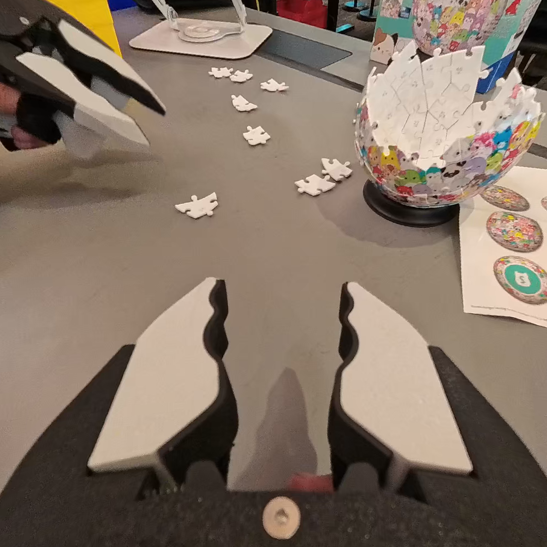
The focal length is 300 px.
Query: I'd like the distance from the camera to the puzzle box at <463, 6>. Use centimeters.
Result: The depth is 41.5 cm.
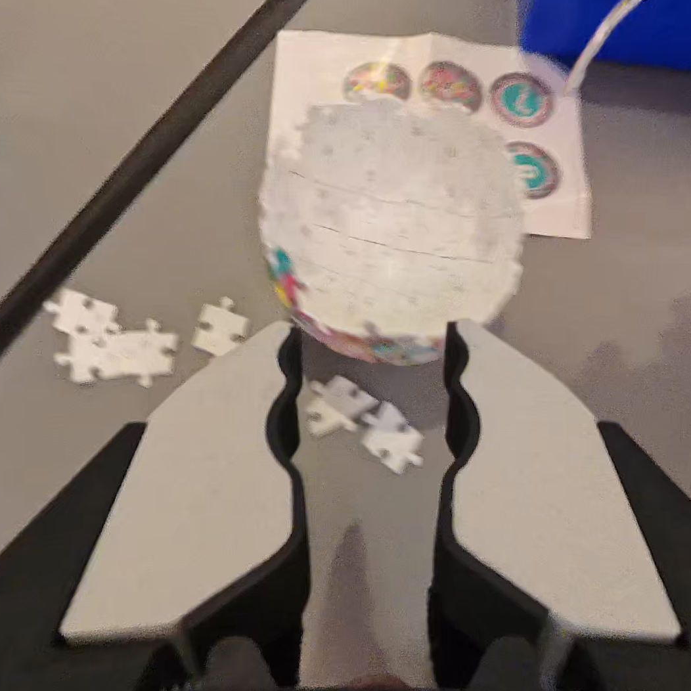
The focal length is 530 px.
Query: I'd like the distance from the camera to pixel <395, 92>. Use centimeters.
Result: The depth is 36.6 cm.
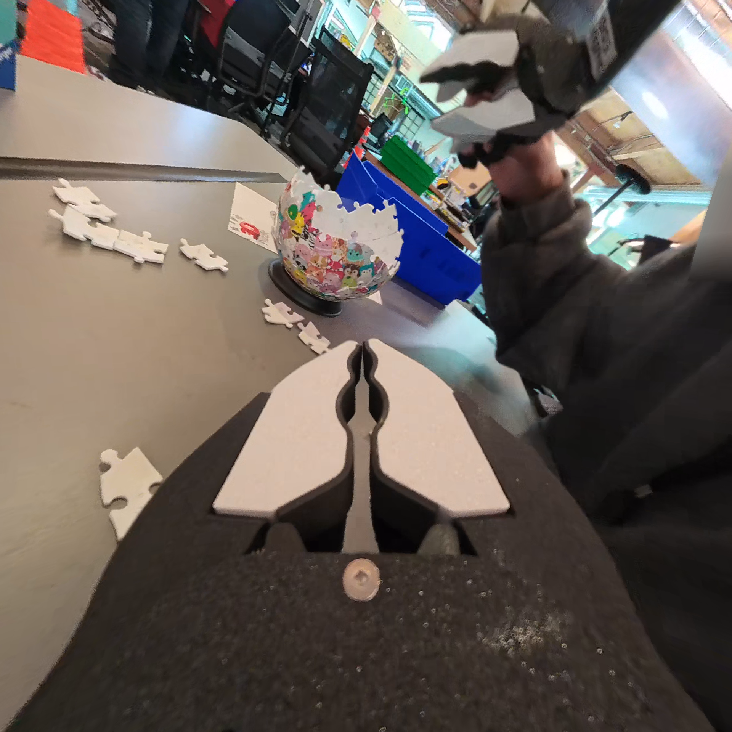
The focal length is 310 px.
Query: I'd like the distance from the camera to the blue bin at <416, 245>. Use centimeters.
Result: The depth is 52.3 cm.
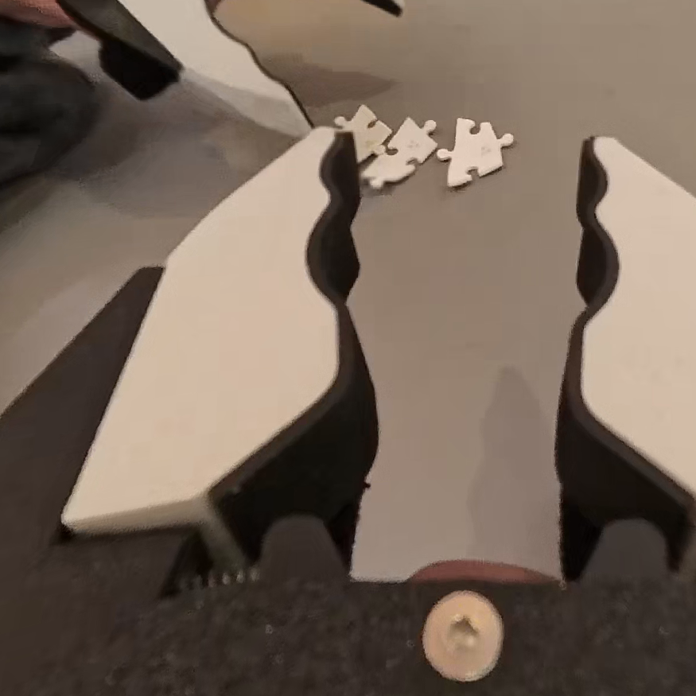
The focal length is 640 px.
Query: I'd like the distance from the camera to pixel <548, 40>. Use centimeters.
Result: The depth is 28.3 cm.
